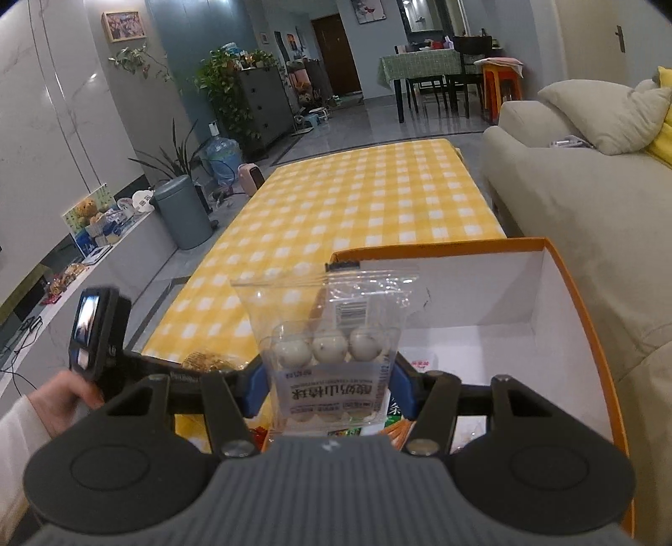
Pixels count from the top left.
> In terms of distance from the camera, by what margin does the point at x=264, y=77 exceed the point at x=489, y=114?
71.8 cm
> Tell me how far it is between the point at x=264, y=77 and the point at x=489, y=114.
243.8 cm
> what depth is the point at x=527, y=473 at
4.3 cm
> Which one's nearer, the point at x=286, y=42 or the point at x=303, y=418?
the point at x=303, y=418
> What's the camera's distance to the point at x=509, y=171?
77.2 cm
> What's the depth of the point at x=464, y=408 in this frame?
8.4 cm
